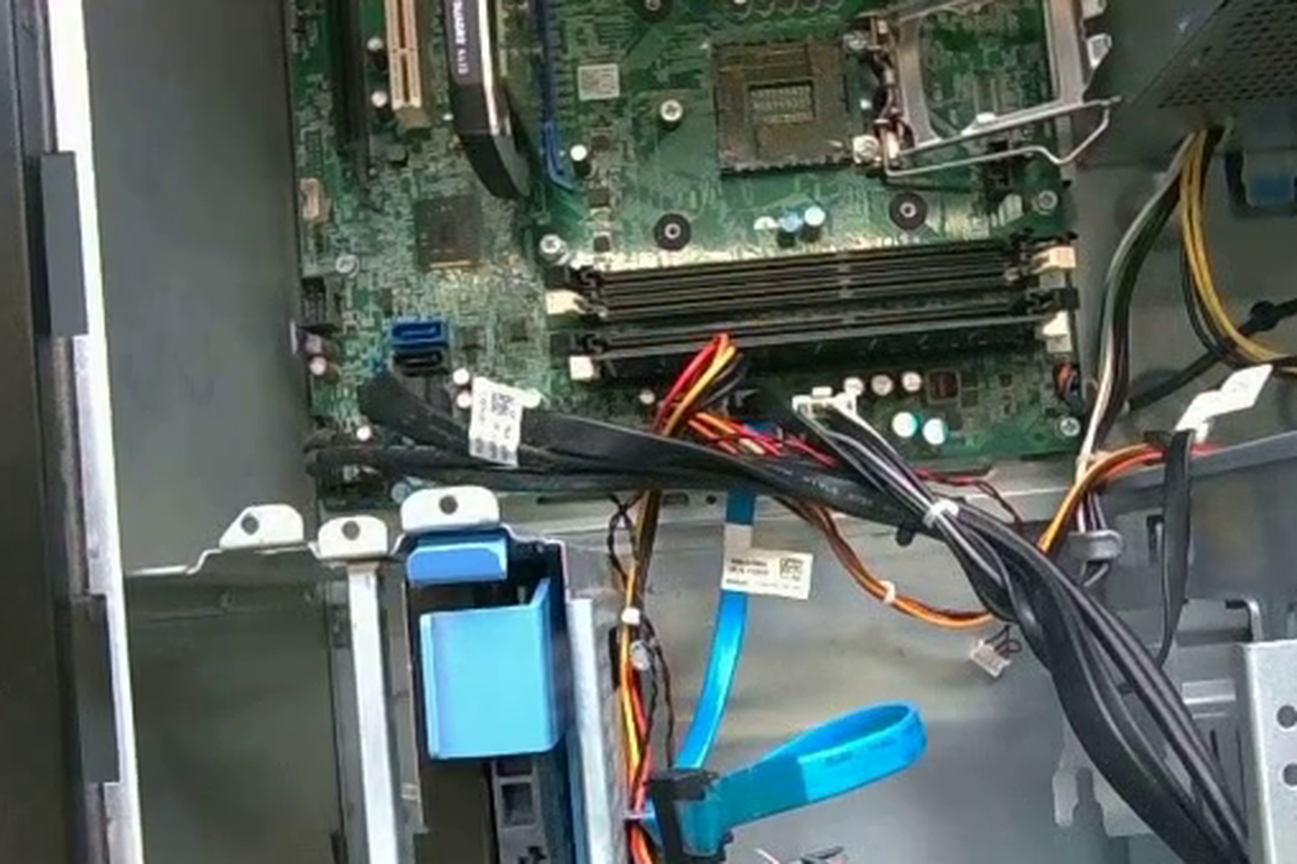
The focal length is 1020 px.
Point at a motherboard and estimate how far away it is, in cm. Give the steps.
Position in the image: (735, 156)
Opposite edges: (299, 197), (1066, 197)
Span in pixels = 1066 - 299 = 767 px
Physical span: about 24.3 cm
Depth = focal length * physical span / span in pixels = 1020 * 24.3 / 767 = 32.3 cm
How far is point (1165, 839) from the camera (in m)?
0.21
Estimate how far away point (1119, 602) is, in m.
0.28
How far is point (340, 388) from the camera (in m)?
0.32
